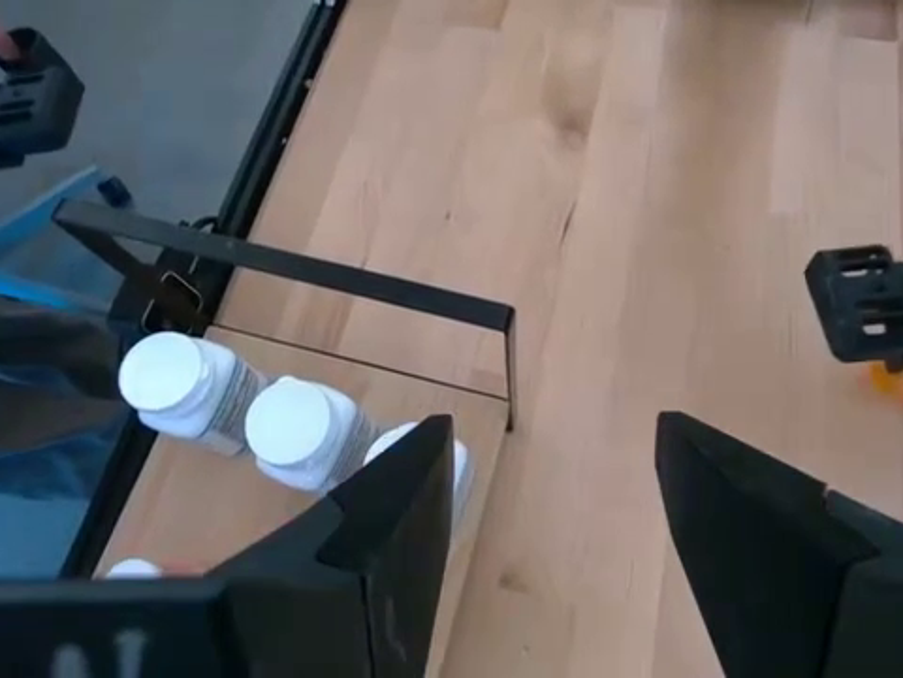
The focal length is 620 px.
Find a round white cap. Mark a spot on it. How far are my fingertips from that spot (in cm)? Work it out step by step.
Where the fingertips would meet: pixel (562, 441), depth ≈ 10.9 cm
Round white cap: pixel (162, 368), depth ≈ 28.7 cm
Forward = object depth − fingertip depth = 28.7 − 10.9 = 17.8 cm
Right of the fingertips ≈ -17.0 cm
Down from the fingertips ≈ -0.4 cm
Total distance = √(forward² + right² + down²) = √(17.8² + (-17.0)² + (-0.4)²) = 24.6 cm
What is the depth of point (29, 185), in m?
1.475
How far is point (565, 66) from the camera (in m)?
0.512
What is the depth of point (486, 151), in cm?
48.3
